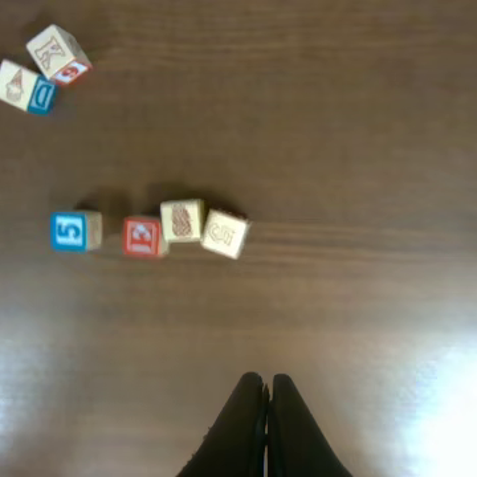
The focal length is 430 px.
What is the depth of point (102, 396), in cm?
40.7
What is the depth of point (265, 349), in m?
0.388
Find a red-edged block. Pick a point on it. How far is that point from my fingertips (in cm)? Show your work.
Where the fingertips would meet: at (262, 394), depth ≈ 9.5 cm
Red-edged block: at (145, 244), depth ≈ 34.9 cm
Forward = object depth − fingertip depth = 34.9 − 9.5 = 25.4 cm
Right of the fingertips ≈ -9.6 cm
Down from the fingertips ≈ -2.9 cm
Straight-line distance = √(forward² + right² + down²) = √(25.4² + (-9.6)² + (-2.9)²) = 27.3 cm
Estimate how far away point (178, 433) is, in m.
0.407
